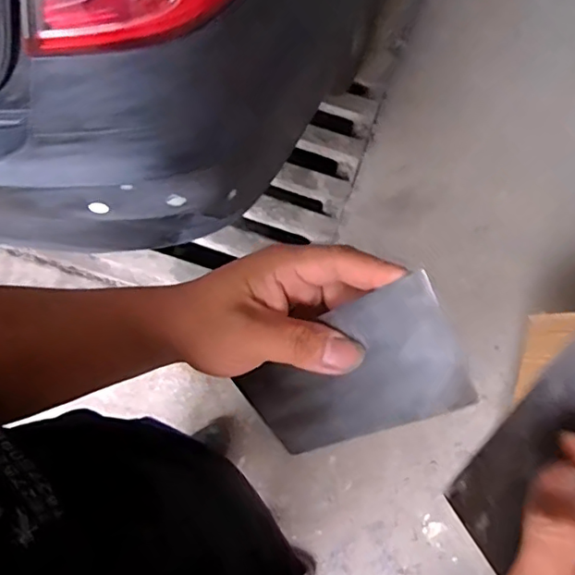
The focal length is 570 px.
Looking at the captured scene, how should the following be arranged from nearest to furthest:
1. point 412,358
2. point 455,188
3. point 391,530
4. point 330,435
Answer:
point 412,358, point 330,435, point 391,530, point 455,188

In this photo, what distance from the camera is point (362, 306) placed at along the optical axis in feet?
0.92

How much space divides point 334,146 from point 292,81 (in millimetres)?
797

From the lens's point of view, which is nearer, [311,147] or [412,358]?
[412,358]

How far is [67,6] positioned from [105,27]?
0.147 feet

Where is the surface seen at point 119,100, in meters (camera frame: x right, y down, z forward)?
(-0.223, -0.248, 0.756)

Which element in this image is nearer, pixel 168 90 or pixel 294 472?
pixel 168 90

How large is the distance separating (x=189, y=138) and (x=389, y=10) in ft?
4.33

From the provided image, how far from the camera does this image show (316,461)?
139.4 centimetres

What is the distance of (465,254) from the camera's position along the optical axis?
4.910 ft

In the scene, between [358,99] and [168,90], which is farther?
[358,99]

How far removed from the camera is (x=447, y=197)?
5.332 ft

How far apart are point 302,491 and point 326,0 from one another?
3.470 feet

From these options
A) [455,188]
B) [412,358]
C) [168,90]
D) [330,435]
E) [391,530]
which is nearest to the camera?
[412,358]

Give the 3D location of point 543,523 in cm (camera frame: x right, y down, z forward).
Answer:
(10.4, 9.6, 23.2)

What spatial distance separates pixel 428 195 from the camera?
1634 millimetres

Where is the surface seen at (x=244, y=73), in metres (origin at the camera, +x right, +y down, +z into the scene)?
(-0.060, -0.298, 0.795)

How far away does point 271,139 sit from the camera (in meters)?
1.03

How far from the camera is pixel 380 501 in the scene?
131.7 cm

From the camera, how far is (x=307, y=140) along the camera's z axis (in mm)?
1712

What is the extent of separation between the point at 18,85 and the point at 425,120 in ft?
4.12

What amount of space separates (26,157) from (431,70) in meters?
1.44

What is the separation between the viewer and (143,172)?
852mm
